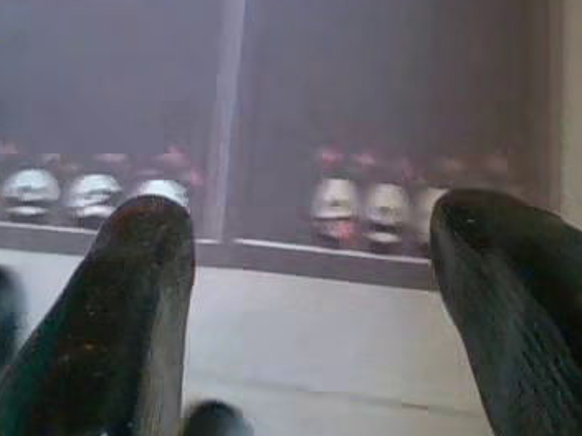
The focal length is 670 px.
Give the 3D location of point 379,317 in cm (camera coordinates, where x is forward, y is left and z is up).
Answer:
(64.3, -8.2, -9.4)

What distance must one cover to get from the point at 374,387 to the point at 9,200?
39.7 centimetres

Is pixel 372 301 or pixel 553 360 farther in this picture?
pixel 372 301

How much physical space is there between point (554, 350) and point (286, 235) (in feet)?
1.90

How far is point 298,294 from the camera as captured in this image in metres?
0.64

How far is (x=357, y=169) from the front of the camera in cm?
65.3

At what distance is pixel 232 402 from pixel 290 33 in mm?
363

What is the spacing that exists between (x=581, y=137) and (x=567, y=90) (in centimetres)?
4.9

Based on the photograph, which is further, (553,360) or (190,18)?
(190,18)

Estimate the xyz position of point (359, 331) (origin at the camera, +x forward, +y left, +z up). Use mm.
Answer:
(642, -63, -106)

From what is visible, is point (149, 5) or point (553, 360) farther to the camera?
point (149, 5)

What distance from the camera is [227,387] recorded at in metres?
0.64

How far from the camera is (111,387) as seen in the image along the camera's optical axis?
0.193 feet

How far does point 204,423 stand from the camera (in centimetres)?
61.3

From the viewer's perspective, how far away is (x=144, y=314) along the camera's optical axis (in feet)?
0.22

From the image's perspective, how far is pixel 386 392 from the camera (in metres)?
0.64

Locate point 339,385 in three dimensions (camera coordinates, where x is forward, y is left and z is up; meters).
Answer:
(0.638, -0.044, -0.156)

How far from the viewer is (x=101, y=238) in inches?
3.27

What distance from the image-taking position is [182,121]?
2.142 feet

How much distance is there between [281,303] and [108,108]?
25.8cm
